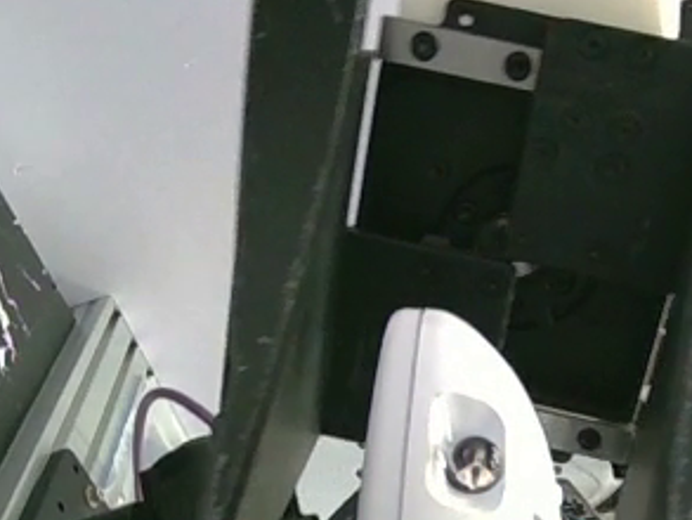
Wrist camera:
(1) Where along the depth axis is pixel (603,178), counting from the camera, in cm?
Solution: 18.7
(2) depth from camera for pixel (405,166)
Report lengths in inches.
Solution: 8.3
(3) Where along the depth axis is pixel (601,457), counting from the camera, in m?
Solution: 0.209
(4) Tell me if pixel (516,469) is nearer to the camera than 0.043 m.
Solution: Nope
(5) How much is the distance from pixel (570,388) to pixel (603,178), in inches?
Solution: 2.1
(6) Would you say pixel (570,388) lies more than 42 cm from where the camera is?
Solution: Nope
